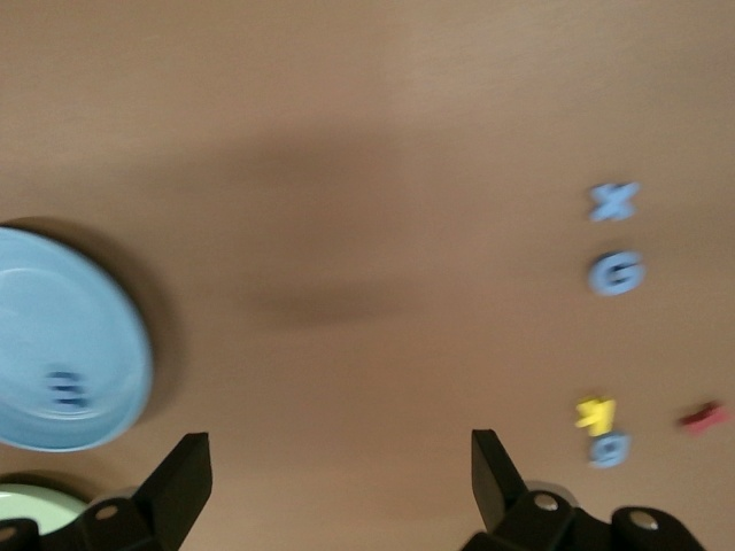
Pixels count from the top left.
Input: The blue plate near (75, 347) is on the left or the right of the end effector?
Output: Left, no doubt.
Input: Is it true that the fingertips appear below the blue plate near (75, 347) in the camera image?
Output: Yes.
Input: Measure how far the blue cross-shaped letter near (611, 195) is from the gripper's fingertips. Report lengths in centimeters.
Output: Around 24.8cm, I'd say.
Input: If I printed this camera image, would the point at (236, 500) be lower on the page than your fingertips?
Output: Yes.
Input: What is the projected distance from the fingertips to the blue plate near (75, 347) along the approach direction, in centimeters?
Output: Roughly 20.0cm ahead of the tips.
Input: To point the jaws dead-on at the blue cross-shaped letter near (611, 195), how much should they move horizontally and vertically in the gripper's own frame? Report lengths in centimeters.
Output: It's 17.5cm right and 9.9cm up in the gripper's frame.
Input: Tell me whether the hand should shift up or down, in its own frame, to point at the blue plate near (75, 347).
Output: In the gripper's own frame, the vertical direction toward the blue plate near (75, 347) is down.
